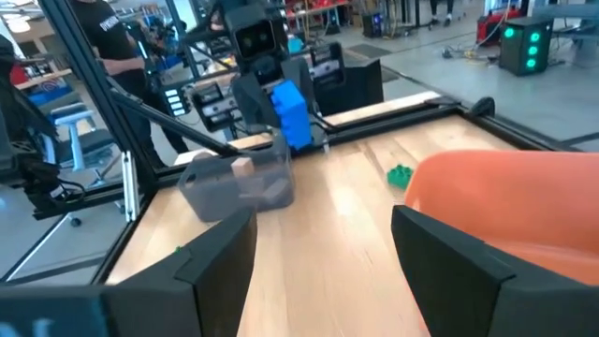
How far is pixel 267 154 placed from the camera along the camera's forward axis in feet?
1.972

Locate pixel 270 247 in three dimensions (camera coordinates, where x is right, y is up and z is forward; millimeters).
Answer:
(-43, -119, 443)

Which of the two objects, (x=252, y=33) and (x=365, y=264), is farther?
(x=365, y=264)

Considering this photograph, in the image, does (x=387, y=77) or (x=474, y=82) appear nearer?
(x=474, y=82)

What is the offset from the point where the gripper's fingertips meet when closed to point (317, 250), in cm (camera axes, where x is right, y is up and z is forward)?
(1.5, -9.7, 30.6)

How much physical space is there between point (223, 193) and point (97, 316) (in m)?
0.477

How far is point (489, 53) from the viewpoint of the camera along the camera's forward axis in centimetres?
347.6

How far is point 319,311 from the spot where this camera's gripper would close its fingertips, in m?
0.267

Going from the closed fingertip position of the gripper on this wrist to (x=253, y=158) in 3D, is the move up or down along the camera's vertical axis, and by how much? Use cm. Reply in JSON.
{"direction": "up", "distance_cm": 3.4}

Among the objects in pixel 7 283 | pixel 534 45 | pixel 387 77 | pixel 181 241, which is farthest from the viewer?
pixel 387 77

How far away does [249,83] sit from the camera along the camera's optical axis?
0.338 metres

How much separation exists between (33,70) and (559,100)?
5.127 m

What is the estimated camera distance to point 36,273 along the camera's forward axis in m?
1.828

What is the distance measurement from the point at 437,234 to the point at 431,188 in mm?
277

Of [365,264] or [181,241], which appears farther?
[181,241]

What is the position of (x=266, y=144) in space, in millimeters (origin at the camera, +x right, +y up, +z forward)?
(-79, 53, 731)

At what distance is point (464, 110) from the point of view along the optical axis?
643mm

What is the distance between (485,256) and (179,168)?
726 mm

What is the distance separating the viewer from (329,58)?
1.254 ft

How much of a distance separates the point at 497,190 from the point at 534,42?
3.372m

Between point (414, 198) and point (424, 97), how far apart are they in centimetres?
54.3

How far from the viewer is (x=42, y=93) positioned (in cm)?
327.8

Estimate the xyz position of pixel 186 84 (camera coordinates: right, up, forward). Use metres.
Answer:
(-0.703, 0.511, 1.881)

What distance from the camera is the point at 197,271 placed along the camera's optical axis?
60 mm

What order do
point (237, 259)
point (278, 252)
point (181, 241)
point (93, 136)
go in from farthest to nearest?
point (93, 136) > point (181, 241) > point (278, 252) > point (237, 259)

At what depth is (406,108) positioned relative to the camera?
732mm

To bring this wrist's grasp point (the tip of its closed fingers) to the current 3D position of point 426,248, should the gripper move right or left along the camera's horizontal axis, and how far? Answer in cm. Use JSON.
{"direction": "right", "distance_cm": 2.4}
